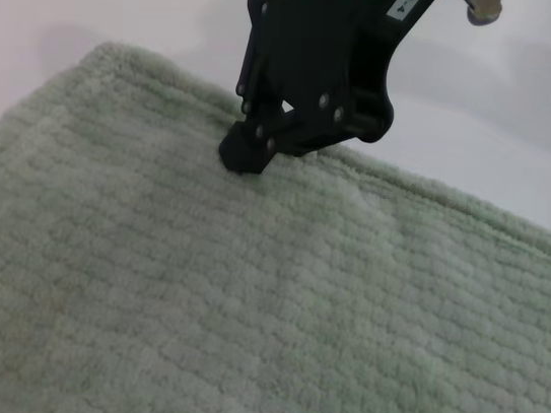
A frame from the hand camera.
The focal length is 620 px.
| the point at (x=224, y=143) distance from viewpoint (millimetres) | 279 |
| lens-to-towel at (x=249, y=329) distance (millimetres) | 232 |
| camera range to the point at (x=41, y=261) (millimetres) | 229 |
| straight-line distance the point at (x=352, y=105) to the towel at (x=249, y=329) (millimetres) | 91 |
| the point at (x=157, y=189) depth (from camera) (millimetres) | 265 |
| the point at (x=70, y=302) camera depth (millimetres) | 222 |
